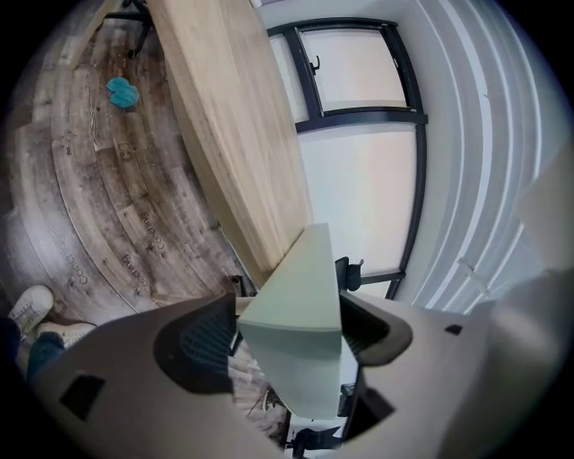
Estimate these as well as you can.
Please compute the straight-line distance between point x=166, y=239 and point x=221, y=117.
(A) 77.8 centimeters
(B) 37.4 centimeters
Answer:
(A)
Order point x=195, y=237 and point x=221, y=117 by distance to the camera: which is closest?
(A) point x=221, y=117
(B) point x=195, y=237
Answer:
(A)
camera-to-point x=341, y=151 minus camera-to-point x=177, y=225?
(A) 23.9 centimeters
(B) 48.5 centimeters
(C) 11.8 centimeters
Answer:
(A)
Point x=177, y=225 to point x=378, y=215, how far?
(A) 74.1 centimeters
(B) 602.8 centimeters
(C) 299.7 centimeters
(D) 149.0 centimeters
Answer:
(D)
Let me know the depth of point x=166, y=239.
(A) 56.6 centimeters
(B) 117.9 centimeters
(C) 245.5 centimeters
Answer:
(A)
